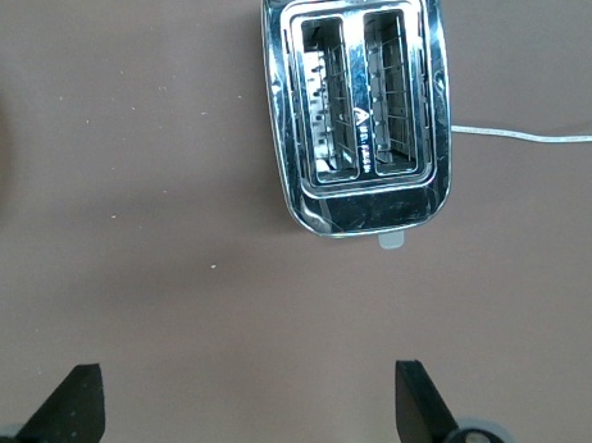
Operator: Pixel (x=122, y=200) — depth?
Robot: The range from the camera to pixel (x=122, y=200) is 62.0 centimeters.
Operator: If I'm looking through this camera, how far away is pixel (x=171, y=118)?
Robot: In camera coordinates, pixel (x=171, y=118) has a depth of 59.7 centimeters.
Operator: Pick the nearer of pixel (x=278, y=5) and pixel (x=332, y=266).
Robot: Between pixel (x=332, y=266) and pixel (x=278, y=5), the nearer to the camera turns out to be pixel (x=278, y=5).
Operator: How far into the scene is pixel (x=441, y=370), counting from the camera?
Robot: The z-distance from the camera to pixel (x=441, y=370) is 68.4 centimeters.
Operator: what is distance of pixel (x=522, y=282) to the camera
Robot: The photo places pixel (x=522, y=282) at a depth of 65.7 centimeters.
